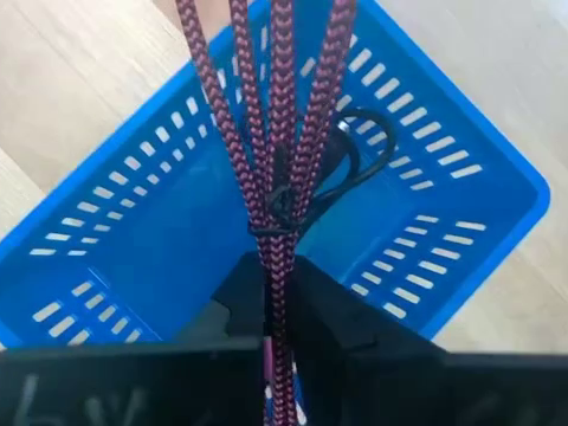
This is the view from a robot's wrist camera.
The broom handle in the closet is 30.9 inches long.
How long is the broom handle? The broom handle is 30.9 inches long.
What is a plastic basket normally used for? holding or storing items
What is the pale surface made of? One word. Wood
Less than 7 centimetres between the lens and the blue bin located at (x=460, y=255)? no
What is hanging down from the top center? dark red braided cord
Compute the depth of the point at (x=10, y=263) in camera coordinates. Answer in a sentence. In camera coordinates, the point at (x=10, y=263) has a depth of 10.8 centimetres.
